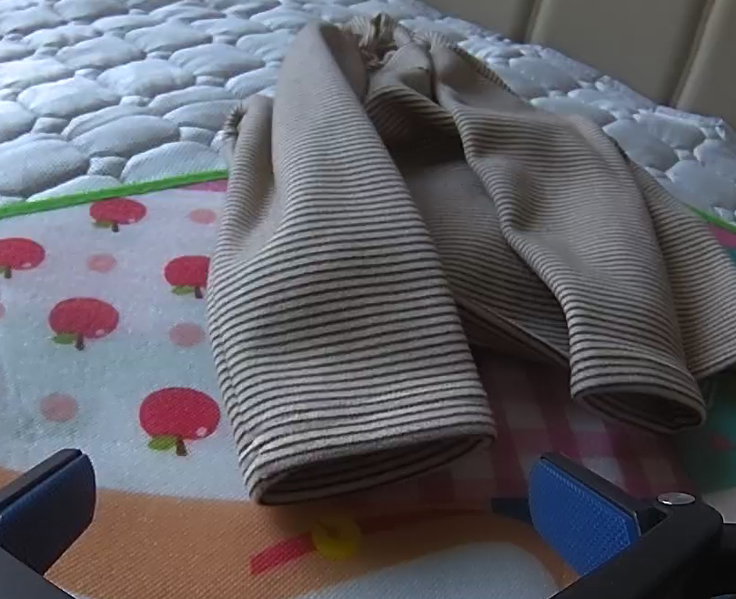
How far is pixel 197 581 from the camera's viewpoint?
19.6 cm

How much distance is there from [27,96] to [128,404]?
30.8 centimetres

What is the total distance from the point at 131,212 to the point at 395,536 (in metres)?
0.22

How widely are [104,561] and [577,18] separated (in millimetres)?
722

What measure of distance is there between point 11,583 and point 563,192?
1.173 ft

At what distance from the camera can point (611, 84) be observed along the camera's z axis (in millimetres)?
689

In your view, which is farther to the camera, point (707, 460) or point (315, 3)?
point (315, 3)

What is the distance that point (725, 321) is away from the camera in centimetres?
33.1

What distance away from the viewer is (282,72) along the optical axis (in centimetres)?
37.9

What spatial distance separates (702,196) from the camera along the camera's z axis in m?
0.52

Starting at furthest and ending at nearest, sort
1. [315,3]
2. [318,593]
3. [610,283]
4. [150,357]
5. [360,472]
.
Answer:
[315,3] → [610,283] → [150,357] → [360,472] → [318,593]

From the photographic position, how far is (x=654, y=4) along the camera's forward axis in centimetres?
64.2

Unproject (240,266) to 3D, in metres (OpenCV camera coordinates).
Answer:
(-0.049, -0.013, 0.260)

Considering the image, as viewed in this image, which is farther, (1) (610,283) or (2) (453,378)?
(1) (610,283)

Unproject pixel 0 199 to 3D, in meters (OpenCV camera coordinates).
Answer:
(-0.203, -0.056, 0.337)

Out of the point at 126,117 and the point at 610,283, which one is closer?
the point at 610,283

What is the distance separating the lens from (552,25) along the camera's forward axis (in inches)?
28.45

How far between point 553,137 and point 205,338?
0.25 metres

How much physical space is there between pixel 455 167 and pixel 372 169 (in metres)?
0.12

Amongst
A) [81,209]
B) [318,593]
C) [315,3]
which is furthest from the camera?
[315,3]

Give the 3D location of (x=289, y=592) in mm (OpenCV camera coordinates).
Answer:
(-23, 92, 200)

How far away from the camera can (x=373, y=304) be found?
0.25 metres

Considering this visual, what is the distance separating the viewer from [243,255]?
0.27 metres
